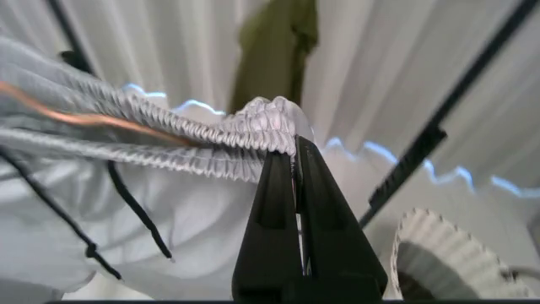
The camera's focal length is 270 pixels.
Can you measure the surface at <488, 266> to the surface at <413, 218>? Answer in feet. Number only.
Answer:
0.7
Find the distance between the surface at <488, 266> and the camera. Answer in feet. Number only.
Answer:
2.3
Quick one: depth of the surface at <354, 145>? Answer in feet. Number only.
Answer:
4.5
